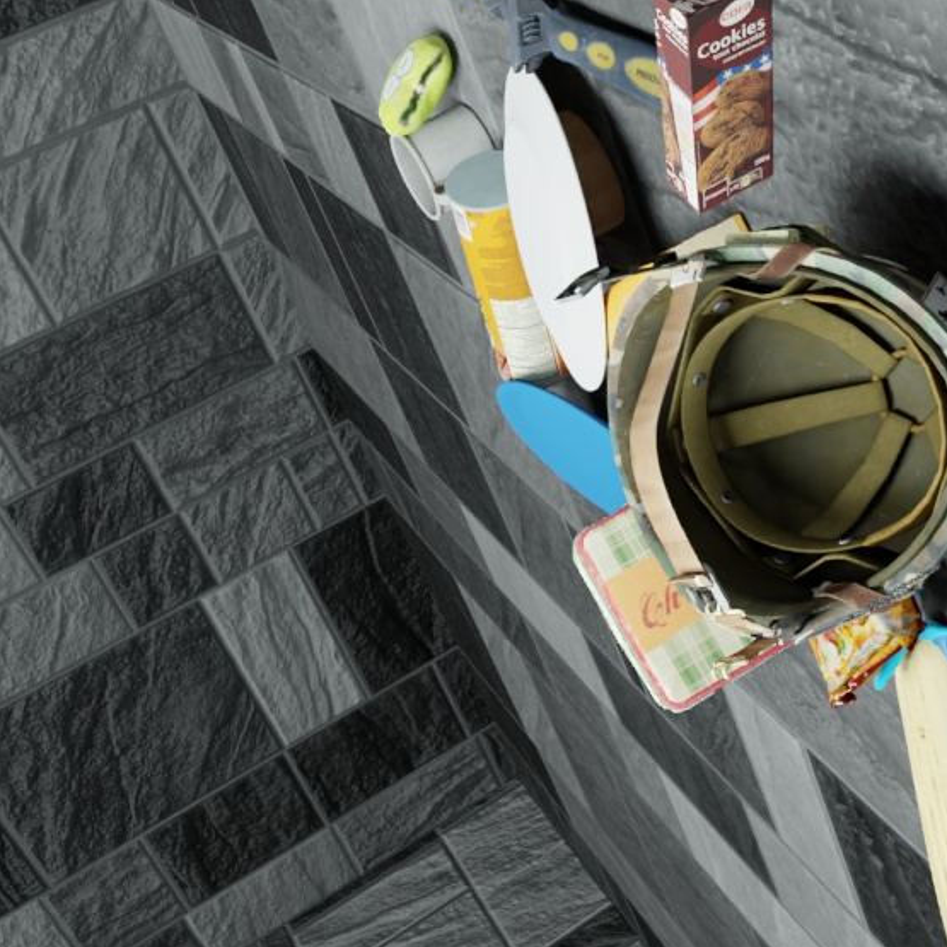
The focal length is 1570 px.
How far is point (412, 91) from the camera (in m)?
1.32
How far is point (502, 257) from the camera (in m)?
1.31
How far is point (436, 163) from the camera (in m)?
1.33
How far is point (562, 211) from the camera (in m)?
1.13
